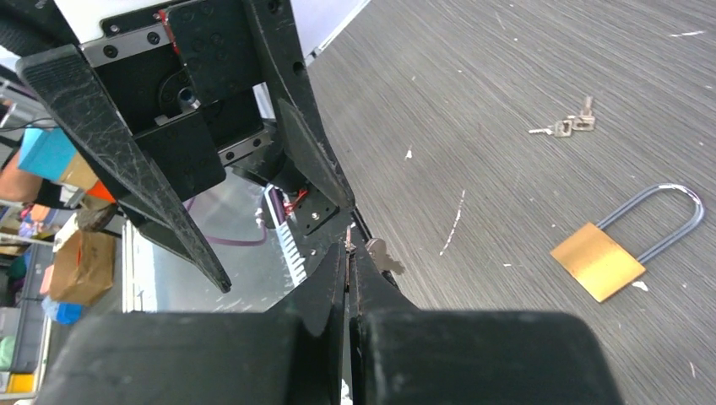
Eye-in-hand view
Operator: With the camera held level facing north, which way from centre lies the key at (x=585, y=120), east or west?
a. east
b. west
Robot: a
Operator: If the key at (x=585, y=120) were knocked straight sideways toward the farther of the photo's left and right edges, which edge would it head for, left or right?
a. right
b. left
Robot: b
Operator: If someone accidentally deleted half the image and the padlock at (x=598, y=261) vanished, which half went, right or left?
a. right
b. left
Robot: a
